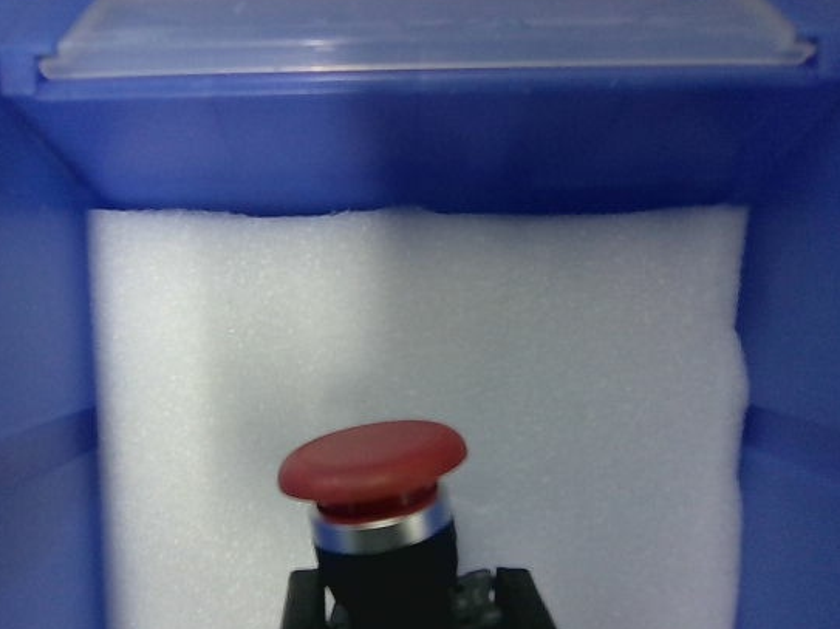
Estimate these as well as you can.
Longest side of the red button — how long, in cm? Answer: 4.0 cm or so.
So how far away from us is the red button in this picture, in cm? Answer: Roughly 14.2 cm from the viewpoint.
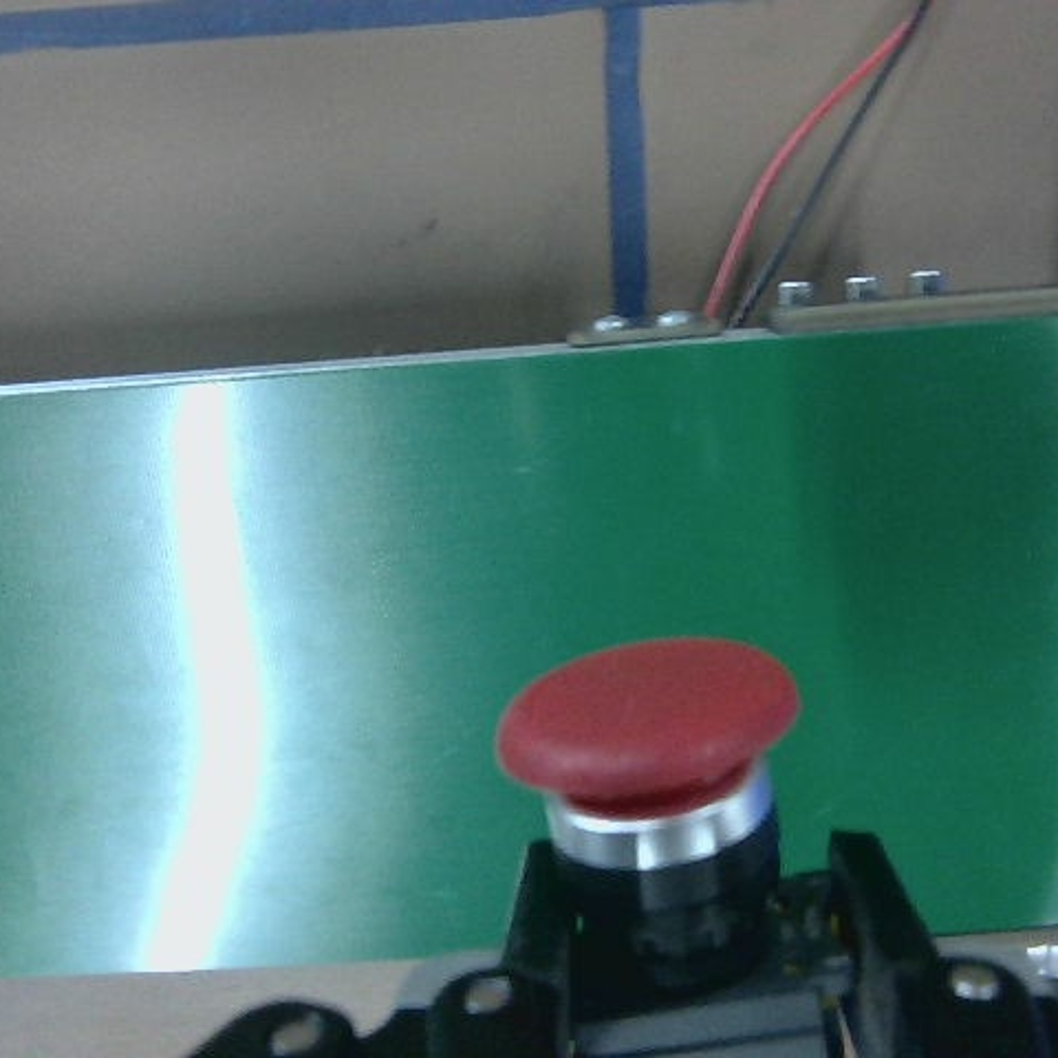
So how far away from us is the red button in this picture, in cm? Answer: Roughly 14.1 cm from the viewpoint.
